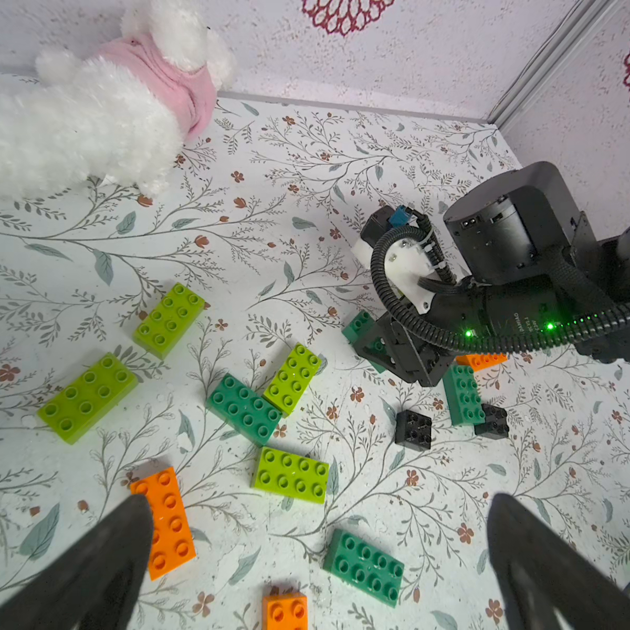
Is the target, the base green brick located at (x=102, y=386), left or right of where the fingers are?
left
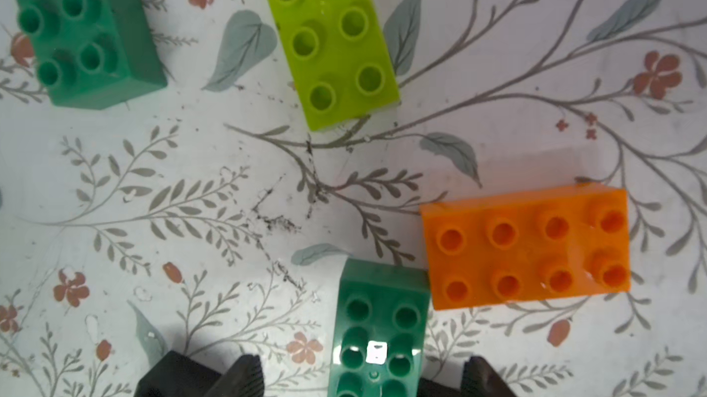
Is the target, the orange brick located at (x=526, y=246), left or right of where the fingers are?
right
